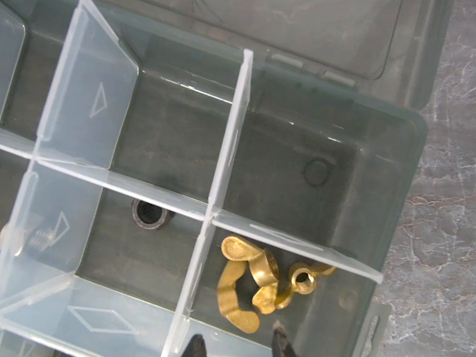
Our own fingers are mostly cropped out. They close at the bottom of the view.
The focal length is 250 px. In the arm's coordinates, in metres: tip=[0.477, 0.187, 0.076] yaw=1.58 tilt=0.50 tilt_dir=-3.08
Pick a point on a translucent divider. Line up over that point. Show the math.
Translucent divider: at (183, 303)
Where the gripper would land: (242, 305)
Gap right in the image ≈ -0.024 m
Gap up in the image ≈ 0.017 m
Image right, in the arm's axes = (cos(yaw), sin(yaw)) = (cos(1.58), sin(1.58)) = (-0.009, 1.000)
Image up, in the arm's axes = (-sin(yaw), cos(yaw)) = (-1.000, -0.009)
Move = gap right * image right + gap up * image up = -0.024 * (-0.009, 1.000) + 0.017 * (-1.000, -0.009) = (-0.017, -0.024) m
Target = tip + move = (0.477, 0.187) + (-0.017, -0.024) = (0.460, 0.163) m
Length of the move = sqrt((-0.017)^2 + (-0.024)^2) = 0.029 m
Lined up before the move (within 0.02 m)? 0.029 >= 0.02, so no
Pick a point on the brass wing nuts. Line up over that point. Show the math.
Brass wing nuts: at (265, 271)
Where the gripper would land: (242, 305)
Gap right in the image ≈ 0.012 m
Gap up in the image ≈ 0.021 m
Image right, in the arm's axes = (cos(yaw), sin(yaw)) = (cos(1.58), sin(1.58)) = (-0.009, 1.000)
Image up, in the arm's axes = (-sin(yaw), cos(yaw)) = (-1.000, -0.009)
Move = gap right * image right + gap up * image up = 0.012 * (-0.009, 1.000) + 0.021 * (-1.000, -0.009) = (-0.021, 0.012) m
Target = tip + move = (0.477, 0.187) + (-0.021, 0.012) = (0.456, 0.199) m
Length of the move = sqrt((-0.021)^2 + 0.012^2) = 0.024 m
Lined up before the move (within 0.02 m)? 0.024 >= 0.02, so no
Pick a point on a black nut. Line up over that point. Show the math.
Black nut: at (146, 215)
Where the gripper would land: (242, 305)
Gap right in the image ≈ -0.058 m
Gap up in the image ≈ 0.050 m
Image right, in the arm's axes = (cos(yaw), sin(yaw)) = (cos(1.58), sin(1.58)) = (-0.009, 1.000)
Image up, in the arm's axes = (-sin(yaw), cos(yaw)) = (-1.000, -0.009)
Move = gap right * image right + gap up * image up = -0.058 * (-0.009, 1.000) + 0.050 * (-1.000, -0.009) = (-0.049, -0.058) m
Target = tip + move = (0.477, 0.187) + (-0.049, -0.058) = (0.428, 0.129) m
Length of the move = sqrt((-0.049)^2 + (-0.058)^2) = 0.076 m
Lined up before the move (within 0.02 m)? 0.076 >= 0.02, so no
